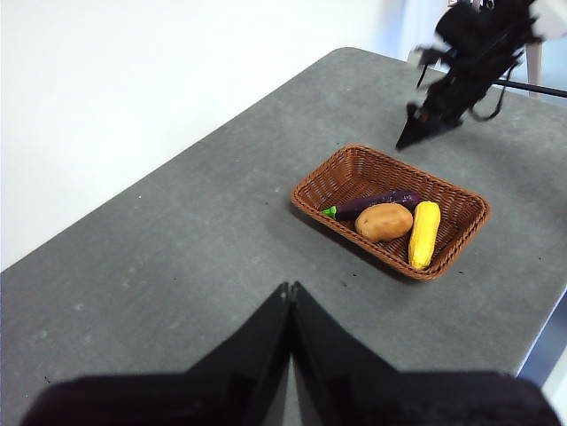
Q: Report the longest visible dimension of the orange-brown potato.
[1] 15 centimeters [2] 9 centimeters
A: 2
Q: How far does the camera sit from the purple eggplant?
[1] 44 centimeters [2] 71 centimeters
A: 2
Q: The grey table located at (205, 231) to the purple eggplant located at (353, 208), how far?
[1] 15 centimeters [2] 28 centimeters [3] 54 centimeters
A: 2
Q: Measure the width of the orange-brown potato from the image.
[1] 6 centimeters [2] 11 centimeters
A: 1
